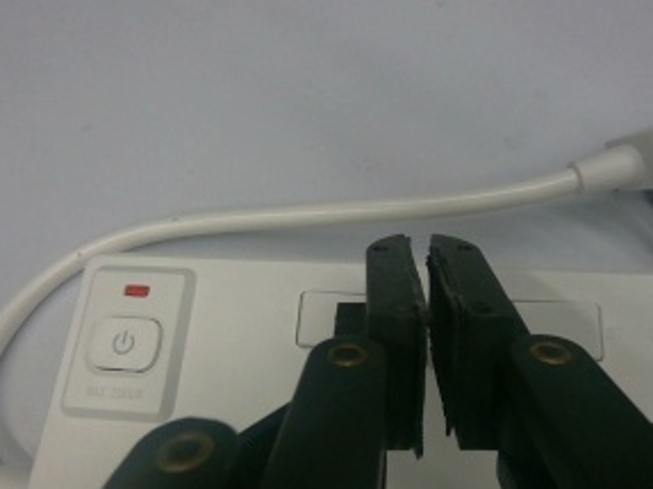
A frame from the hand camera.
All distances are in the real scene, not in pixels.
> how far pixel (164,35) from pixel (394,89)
approx. 0.096 metres
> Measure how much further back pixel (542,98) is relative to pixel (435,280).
approx. 0.075 metres
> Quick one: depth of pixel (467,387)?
approx. 0.073 metres
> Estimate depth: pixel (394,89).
approx. 0.175 metres
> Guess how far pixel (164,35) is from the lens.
approx. 0.203 metres
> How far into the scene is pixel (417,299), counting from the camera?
approx. 0.080 metres
